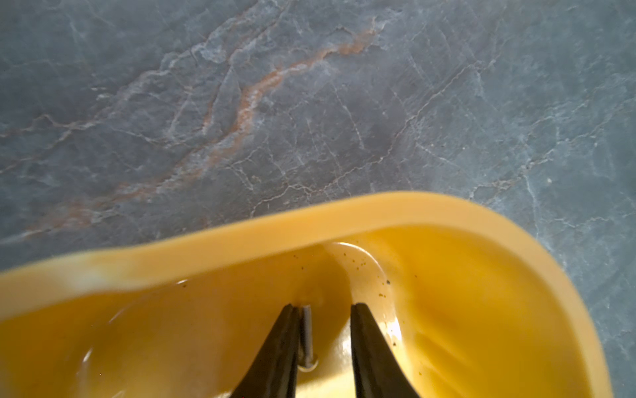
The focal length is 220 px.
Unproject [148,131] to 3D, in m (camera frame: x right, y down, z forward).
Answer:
(-0.071, -0.024, 0.091)

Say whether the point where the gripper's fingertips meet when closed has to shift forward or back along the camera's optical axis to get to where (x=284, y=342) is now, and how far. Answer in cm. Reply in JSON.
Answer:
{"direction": "back", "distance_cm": 1.7}

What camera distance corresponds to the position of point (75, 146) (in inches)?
3.38

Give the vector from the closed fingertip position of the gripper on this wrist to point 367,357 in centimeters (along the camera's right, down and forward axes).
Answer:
(1.4, -0.4, -2.8)

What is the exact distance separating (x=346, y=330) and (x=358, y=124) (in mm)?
92

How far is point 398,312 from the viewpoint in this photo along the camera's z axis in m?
0.107

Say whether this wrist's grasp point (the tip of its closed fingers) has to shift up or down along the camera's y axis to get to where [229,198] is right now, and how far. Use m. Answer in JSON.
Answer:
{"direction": "up", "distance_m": 0.048}

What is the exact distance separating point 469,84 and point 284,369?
0.156m

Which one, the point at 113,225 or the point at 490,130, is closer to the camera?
the point at 113,225

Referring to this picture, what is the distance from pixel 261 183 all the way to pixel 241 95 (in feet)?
0.124

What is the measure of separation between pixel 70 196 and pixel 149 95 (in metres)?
0.047

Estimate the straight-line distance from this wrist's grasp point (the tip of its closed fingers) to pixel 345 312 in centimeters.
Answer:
1.5

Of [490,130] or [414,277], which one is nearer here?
[414,277]

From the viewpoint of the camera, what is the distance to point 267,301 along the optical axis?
0.098 meters

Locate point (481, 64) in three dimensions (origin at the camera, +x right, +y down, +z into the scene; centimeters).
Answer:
(9.2, -6.8, 12.6)

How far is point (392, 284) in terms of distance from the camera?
10.6 centimetres

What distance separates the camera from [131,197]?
0.089 meters

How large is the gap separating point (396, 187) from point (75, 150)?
13.7cm

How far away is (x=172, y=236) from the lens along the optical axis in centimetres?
9.2

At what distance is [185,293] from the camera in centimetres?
9.1

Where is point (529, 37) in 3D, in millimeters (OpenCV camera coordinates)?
(126, -88, 134)

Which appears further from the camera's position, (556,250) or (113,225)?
(556,250)

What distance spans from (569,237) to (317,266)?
0.157 meters

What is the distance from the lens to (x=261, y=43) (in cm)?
10.1

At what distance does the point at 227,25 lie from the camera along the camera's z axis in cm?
9.8
